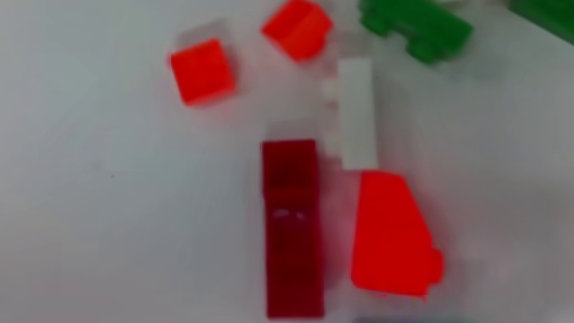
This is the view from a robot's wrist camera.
Versus the red block near (299, 27), is the green block near (392, 7) further right or further left in the image?
right
So the gripper opens to 0.04 metres. Is the red block near (299, 27) too wide for it? Return a boolean.
false
